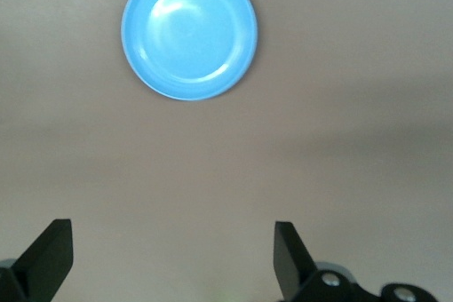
> So how far away from us is the plate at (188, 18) in this picture, in centimeters?
52.7 cm
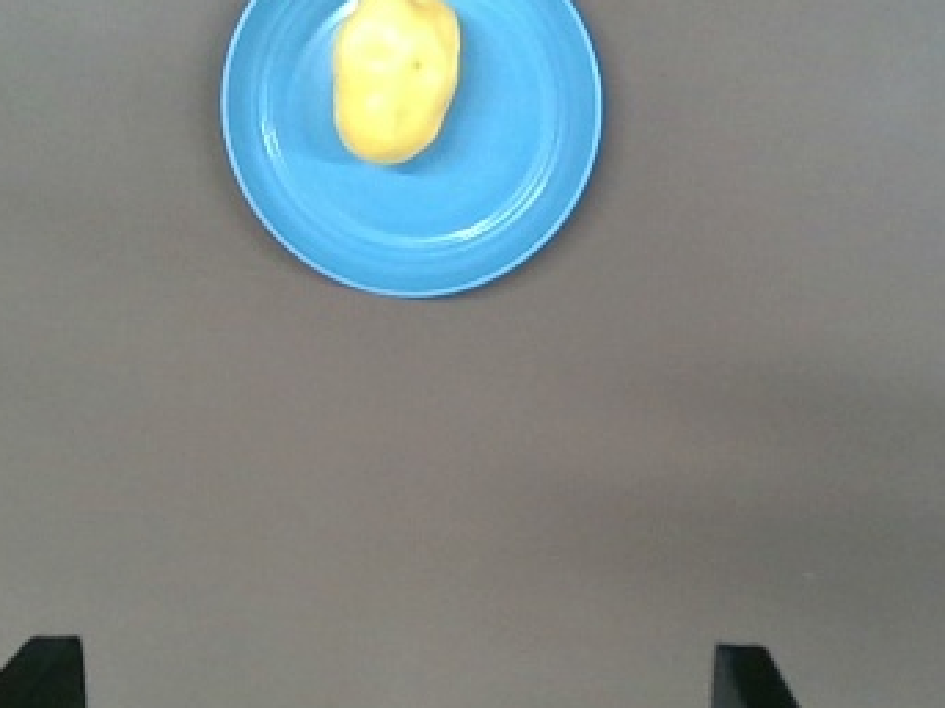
> So how far away from us is the plate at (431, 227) in this picture, in centimeters?
59.3 cm
